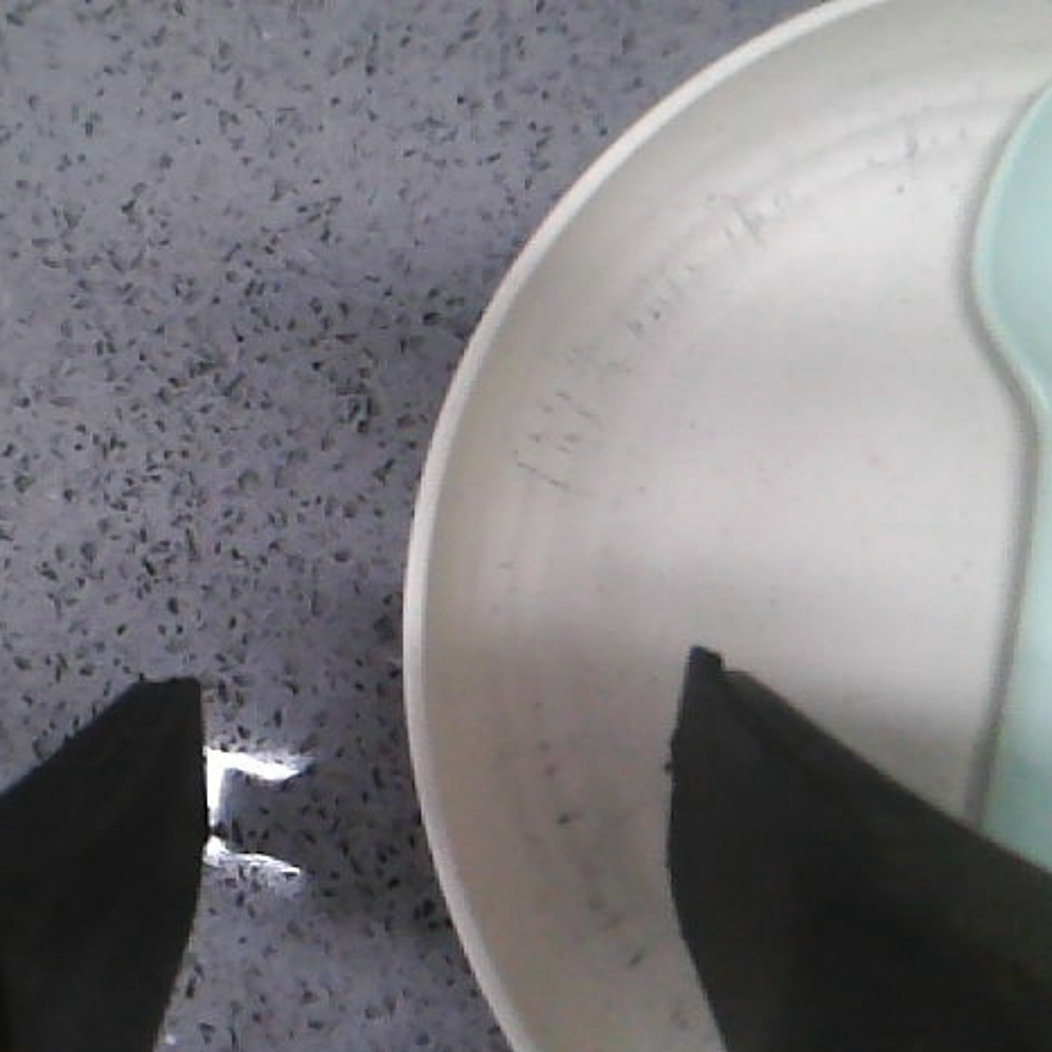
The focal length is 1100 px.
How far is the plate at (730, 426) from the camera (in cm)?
17.1
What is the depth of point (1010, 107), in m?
0.177
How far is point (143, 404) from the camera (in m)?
0.188
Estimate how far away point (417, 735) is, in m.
0.148
